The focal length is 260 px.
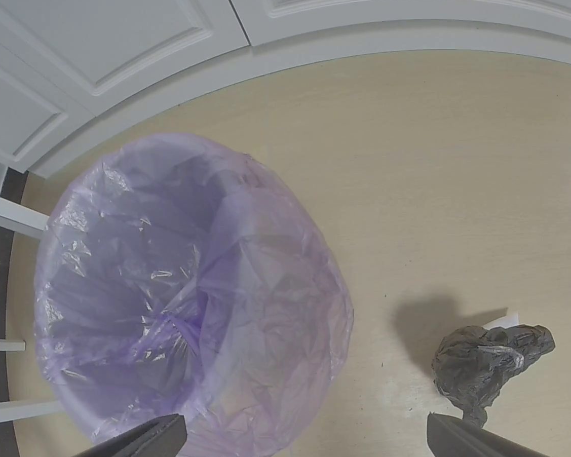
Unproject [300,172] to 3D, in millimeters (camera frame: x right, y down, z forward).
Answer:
(24, -93, 440)

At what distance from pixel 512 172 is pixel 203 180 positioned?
1.480 ft

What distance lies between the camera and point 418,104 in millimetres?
429

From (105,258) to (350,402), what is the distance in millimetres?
343

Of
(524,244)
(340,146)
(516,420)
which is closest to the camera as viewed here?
(516,420)

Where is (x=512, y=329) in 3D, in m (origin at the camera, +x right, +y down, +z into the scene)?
(0.193, 0.075, 0.165)

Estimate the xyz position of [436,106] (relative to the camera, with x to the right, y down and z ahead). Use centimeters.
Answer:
(26.0, -22.9, 41.9)

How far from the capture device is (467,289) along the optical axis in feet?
1.01

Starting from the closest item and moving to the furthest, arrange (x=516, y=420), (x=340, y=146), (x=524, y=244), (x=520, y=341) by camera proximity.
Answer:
(x=520, y=341) < (x=516, y=420) < (x=524, y=244) < (x=340, y=146)

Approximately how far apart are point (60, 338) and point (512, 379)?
1.760 feet

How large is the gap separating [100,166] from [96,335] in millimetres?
156

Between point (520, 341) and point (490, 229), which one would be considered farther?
point (490, 229)

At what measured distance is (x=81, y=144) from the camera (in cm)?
64.4

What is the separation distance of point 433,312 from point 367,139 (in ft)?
0.96

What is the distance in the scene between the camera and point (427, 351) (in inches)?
11.55

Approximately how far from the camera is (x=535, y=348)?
0.14m

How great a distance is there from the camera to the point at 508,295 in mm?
286

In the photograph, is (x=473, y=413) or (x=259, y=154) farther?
(x=259, y=154)

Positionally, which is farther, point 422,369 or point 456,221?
point 456,221

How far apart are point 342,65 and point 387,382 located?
58.1 centimetres

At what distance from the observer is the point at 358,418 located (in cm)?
28.5

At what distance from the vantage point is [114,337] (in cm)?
21.7

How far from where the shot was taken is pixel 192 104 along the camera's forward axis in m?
0.59
